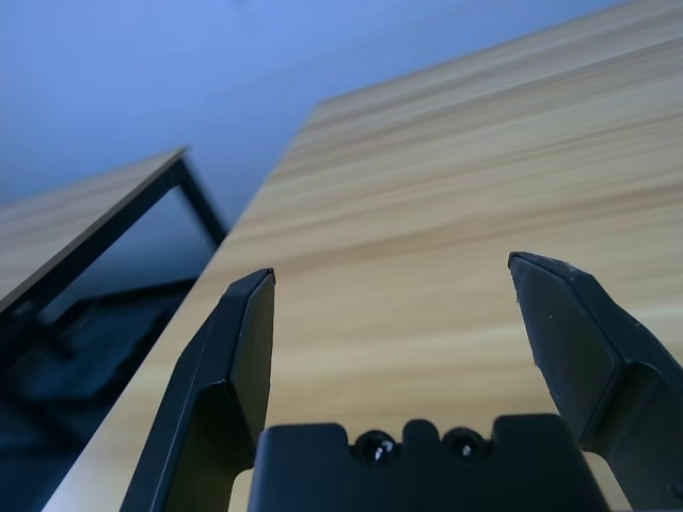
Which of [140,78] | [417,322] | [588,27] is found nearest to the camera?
[417,322]

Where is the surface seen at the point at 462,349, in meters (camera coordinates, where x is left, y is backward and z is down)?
(-0.066, -0.229, 0.050)

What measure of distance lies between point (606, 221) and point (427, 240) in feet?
0.388

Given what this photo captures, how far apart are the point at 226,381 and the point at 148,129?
1319mm

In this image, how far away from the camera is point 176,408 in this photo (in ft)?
0.243

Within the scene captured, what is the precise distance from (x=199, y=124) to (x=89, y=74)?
32.1 centimetres

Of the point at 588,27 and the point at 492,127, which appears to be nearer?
the point at 492,127

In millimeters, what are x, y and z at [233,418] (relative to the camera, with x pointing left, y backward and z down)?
(21, -83, 32)

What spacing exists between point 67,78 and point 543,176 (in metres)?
1.311

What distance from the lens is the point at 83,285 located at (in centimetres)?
169.5

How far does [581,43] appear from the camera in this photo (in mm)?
567

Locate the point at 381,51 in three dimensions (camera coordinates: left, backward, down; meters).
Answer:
(-0.088, -0.939, -0.463)

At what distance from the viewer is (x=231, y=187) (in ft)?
4.231

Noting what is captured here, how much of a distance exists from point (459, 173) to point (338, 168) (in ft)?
0.534

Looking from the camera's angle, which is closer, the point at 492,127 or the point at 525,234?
the point at 525,234

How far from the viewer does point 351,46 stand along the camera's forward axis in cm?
94.9

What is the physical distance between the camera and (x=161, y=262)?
5.037ft

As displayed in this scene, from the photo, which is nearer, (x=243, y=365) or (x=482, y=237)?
(x=243, y=365)

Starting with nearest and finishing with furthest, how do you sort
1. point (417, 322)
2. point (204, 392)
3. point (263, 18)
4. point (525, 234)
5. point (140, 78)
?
point (204, 392)
point (417, 322)
point (525, 234)
point (263, 18)
point (140, 78)

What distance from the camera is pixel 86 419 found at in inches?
50.44

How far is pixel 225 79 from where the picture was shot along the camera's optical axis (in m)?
1.070

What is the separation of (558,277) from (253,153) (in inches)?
46.22

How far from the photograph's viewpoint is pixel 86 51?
1.099m
